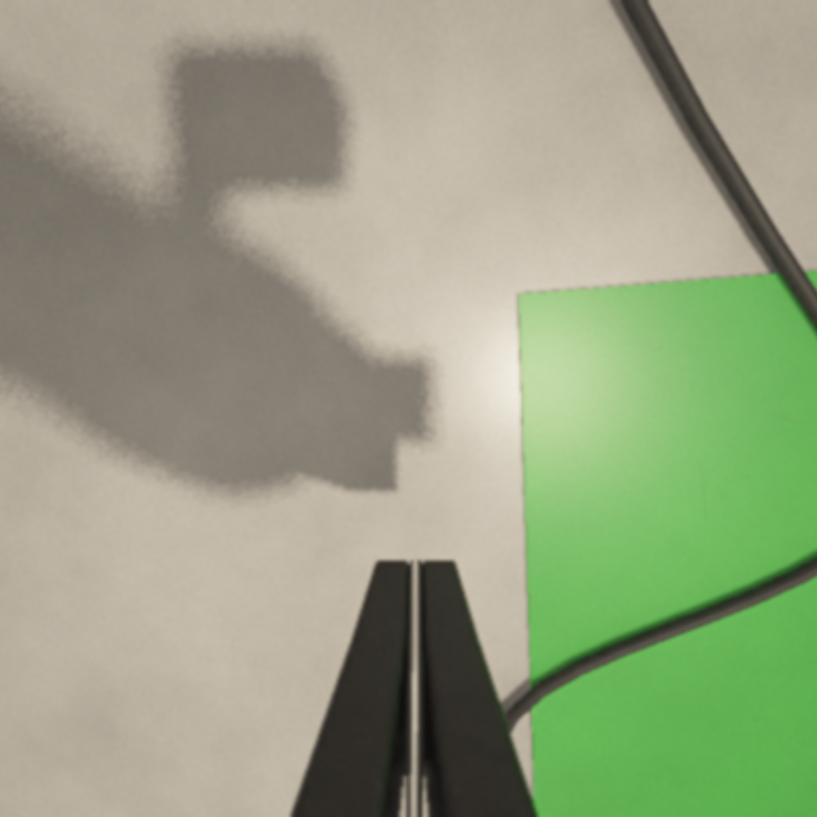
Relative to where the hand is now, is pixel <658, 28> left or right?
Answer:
right
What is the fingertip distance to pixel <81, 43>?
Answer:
0.15 m
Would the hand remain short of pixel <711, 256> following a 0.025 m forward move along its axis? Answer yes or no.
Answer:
yes
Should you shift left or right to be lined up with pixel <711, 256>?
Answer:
right
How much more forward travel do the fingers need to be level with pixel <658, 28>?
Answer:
0.05 m
